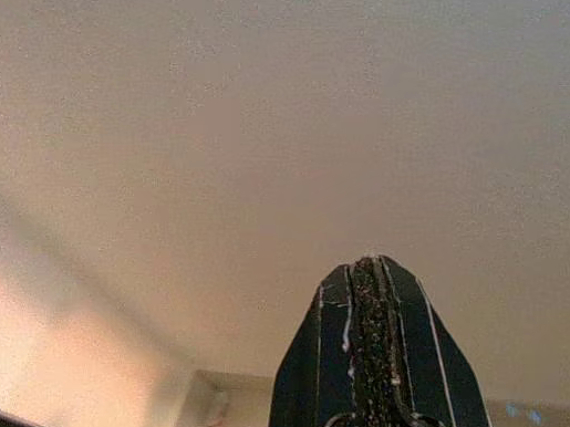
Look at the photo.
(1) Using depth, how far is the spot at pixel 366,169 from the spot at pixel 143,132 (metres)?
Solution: 0.176 m
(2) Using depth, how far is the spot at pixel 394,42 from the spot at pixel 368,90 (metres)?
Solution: 0.034 m
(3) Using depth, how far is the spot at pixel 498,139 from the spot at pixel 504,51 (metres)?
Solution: 0.059 m
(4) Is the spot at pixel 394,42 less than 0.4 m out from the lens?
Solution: yep
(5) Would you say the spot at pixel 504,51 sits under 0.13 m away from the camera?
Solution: nope
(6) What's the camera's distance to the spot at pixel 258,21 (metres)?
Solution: 0.257 m
